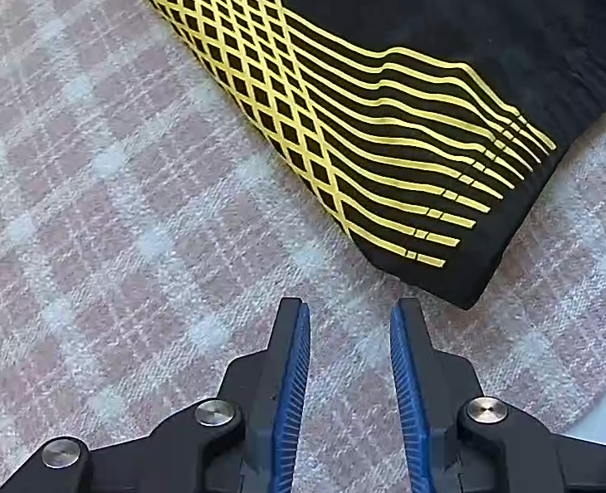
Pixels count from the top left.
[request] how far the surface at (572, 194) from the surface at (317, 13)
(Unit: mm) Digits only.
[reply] 123
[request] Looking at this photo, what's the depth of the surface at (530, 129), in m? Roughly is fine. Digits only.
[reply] 0.17
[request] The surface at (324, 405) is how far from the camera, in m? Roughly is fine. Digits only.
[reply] 0.17
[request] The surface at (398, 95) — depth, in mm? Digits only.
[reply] 177
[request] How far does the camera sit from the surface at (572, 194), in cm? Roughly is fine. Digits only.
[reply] 18
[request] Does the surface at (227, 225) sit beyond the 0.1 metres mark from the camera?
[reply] Yes
